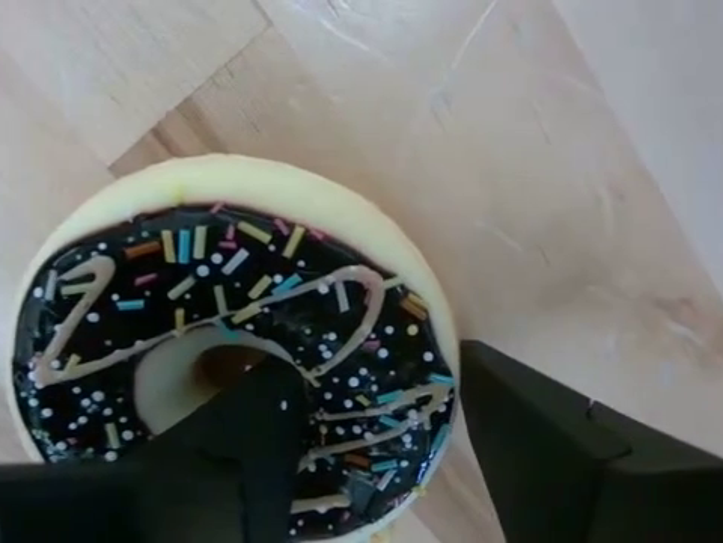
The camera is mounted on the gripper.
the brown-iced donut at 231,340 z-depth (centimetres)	8.1
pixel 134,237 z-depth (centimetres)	7.2
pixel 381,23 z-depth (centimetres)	9.2
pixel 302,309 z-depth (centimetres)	7.9
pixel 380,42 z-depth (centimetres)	9.3
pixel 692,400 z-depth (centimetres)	11.8
